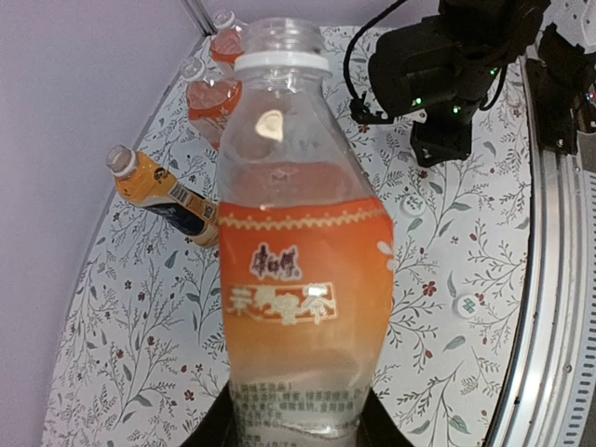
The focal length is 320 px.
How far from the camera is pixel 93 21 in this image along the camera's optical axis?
0.440 meters

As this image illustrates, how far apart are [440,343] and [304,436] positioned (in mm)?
326

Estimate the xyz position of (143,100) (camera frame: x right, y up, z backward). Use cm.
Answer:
(-33.6, 26.6, -61.9)

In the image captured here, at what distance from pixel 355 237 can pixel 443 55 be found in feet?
0.703

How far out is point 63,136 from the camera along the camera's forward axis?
1.503 feet

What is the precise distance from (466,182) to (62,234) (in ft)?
2.240

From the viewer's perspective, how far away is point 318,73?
0.084m

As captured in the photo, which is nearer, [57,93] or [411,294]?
[411,294]

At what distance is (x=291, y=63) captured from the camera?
80mm

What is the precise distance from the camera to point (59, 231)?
483mm

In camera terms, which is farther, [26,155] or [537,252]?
[26,155]

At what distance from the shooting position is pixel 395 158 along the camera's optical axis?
0.425 metres

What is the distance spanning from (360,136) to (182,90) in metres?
0.417

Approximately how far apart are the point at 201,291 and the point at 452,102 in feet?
1.293

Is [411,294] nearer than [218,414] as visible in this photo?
No

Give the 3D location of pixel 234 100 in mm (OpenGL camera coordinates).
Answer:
(-74, 146, -365)

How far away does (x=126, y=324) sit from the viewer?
451 mm

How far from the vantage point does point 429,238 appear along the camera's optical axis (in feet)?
1.220

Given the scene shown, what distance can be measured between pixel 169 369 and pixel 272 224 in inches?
17.43

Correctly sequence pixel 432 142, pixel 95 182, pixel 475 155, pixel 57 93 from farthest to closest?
pixel 95 182 > pixel 57 93 > pixel 475 155 > pixel 432 142

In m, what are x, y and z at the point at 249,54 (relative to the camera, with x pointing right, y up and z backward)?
(-0.013, 0.047, -0.081)

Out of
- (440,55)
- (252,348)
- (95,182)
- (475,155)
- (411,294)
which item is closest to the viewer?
(252,348)

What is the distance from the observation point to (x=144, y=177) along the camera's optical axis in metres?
0.291
